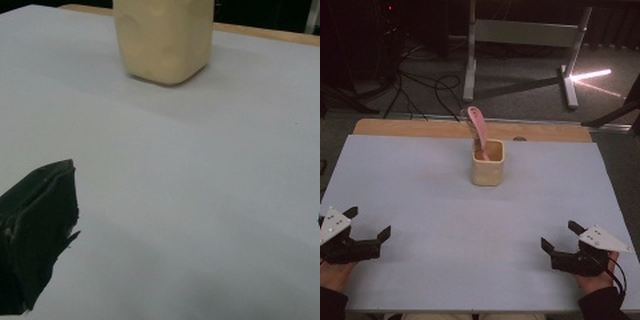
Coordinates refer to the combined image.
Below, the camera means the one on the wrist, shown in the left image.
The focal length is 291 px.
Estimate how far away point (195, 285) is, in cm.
14.9
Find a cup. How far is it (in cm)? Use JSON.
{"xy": [164, 39], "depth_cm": 26.7}
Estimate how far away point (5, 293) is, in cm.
6.3
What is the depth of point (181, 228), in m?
0.175
